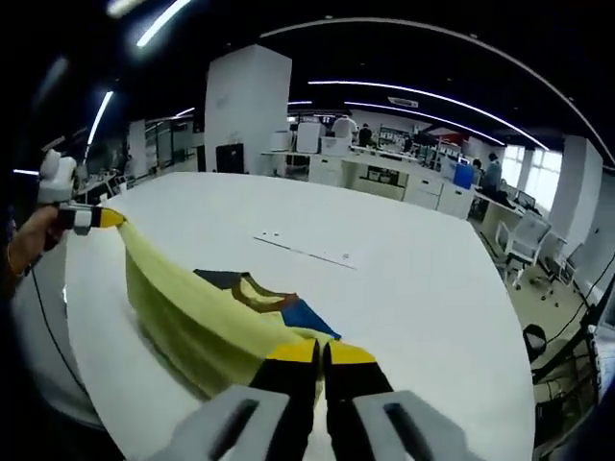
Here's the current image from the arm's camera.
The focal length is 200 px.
Question: Is it the spot at pixel column 386, row 140 or the spot at pixel column 227, row 331 that's farther from the camera?
Answer: The spot at pixel column 386, row 140 is more distant.

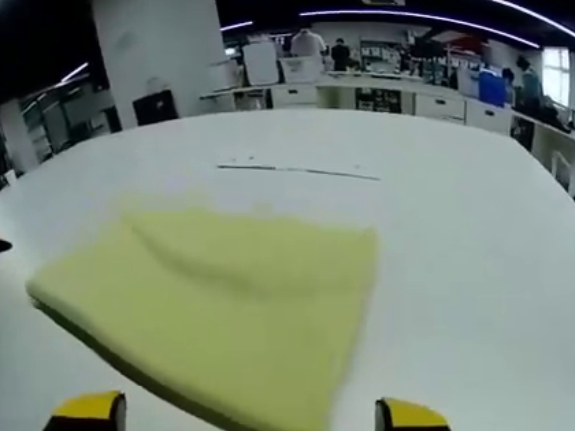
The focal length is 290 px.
Question: Is it the spot at pixel column 55, row 389 or the spot at pixel column 73, row 289 that's farther from the camera?
Answer: The spot at pixel column 73, row 289 is more distant.

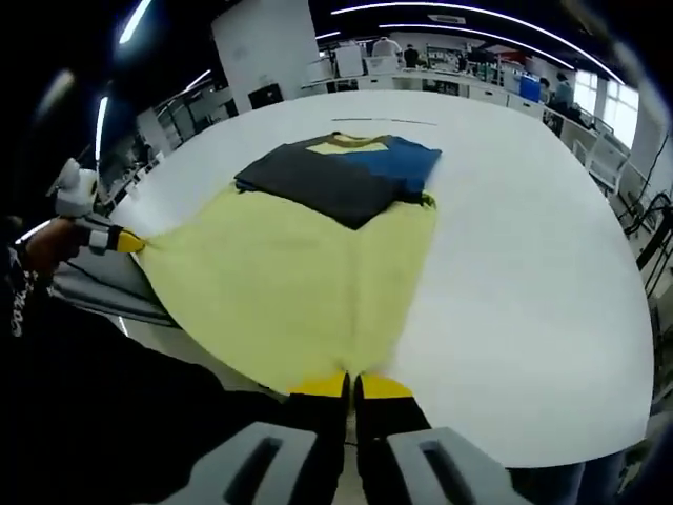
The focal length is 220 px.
Question: Is it the spot at pixel column 370, row 243 or the spot at pixel column 387, row 390 that's farther from the camera?
Answer: The spot at pixel column 370, row 243 is more distant.

